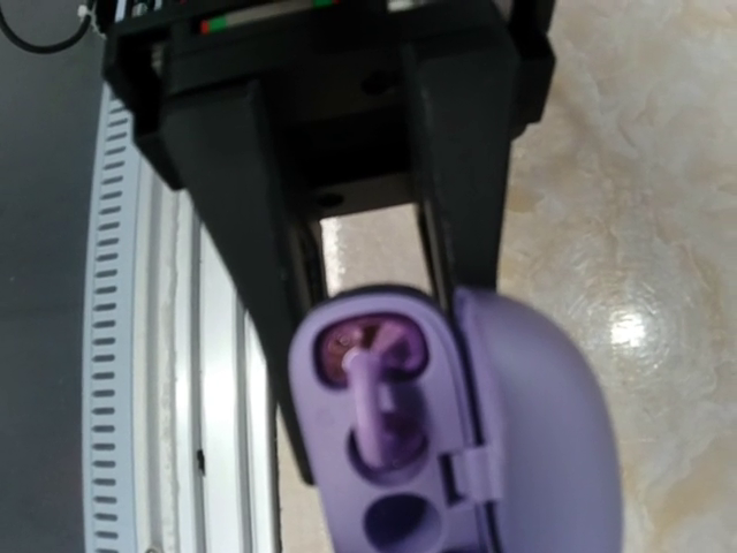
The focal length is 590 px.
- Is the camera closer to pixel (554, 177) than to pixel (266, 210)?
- No
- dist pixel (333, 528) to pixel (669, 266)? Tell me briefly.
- Close to 254 millimetres.
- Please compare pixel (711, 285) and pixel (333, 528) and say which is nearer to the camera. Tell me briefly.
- Pixel (333, 528) is closer.
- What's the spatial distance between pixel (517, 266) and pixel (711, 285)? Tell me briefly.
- Estimated: 101 millimetres.
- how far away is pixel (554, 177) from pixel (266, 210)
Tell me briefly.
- Approximately 239 millimetres.
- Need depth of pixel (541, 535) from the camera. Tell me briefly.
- Roughly 69 millimetres from the viewpoint.
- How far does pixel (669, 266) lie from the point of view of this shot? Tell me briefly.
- The camera is 282 millimetres from pixel (669, 266).
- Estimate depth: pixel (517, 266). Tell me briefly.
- It's about 302 millimetres away.
